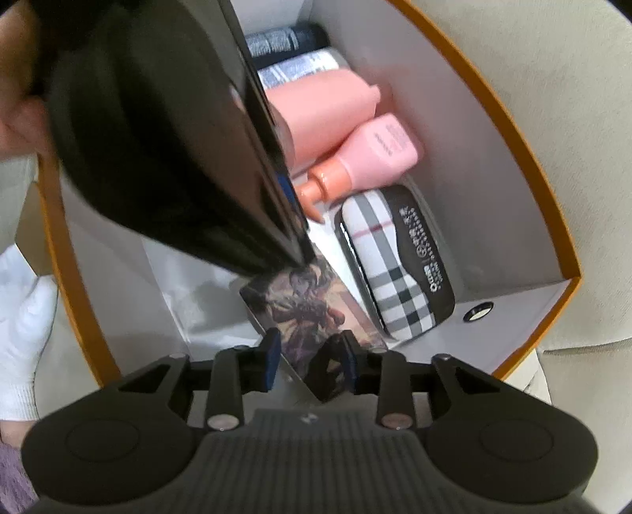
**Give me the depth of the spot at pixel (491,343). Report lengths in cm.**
13.0 centimeters, roughly.

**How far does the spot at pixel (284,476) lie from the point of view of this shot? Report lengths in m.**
0.041 meters or so.

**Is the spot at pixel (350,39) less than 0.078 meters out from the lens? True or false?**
False.

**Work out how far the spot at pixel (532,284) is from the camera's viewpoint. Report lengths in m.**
It's roughly 0.136 meters from the lens.

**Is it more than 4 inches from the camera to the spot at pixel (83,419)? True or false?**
False.

